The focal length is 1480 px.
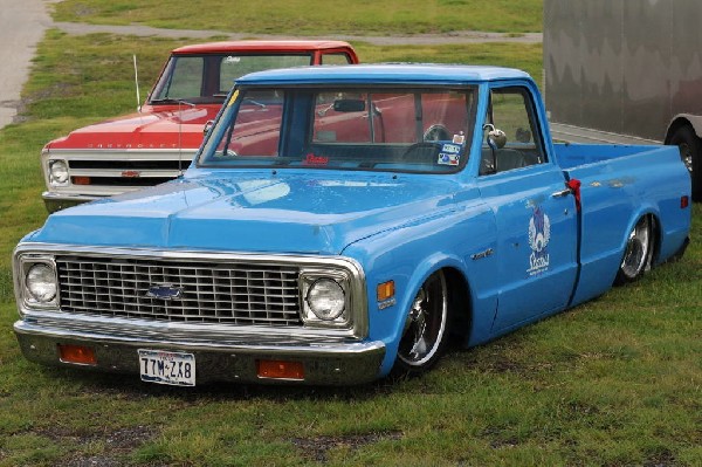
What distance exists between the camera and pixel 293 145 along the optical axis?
27.2 feet

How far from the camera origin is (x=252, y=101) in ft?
27.7

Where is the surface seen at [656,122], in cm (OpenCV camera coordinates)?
(299, -109, 1445)

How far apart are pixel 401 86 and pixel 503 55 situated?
29136mm

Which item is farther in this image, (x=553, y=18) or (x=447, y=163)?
(x=553, y=18)

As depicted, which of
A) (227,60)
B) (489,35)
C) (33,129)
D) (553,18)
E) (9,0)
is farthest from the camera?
(9,0)

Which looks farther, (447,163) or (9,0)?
(9,0)

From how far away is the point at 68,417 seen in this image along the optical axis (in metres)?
6.74

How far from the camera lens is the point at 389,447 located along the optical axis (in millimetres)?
6078

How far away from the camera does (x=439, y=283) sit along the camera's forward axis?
7.29 meters

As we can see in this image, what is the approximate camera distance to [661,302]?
29.7ft

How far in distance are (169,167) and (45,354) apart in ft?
15.9

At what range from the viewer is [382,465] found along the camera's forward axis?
5840 mm

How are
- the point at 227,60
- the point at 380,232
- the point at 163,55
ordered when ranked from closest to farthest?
the point at 380,232
the point at 227,60
the point at 163,55

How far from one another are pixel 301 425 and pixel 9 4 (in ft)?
177

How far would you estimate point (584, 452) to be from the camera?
5.97 m

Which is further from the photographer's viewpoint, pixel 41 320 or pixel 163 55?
pixel 163 55

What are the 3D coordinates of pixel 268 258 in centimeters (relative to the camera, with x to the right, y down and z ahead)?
(-37, 11, 662)

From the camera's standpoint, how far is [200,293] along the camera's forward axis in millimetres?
6816

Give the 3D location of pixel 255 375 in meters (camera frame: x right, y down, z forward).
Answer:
(-0.43, 0.64, 6.73)

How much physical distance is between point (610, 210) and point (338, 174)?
1.93 meters

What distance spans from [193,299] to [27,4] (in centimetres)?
5403

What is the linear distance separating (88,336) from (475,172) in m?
2.22
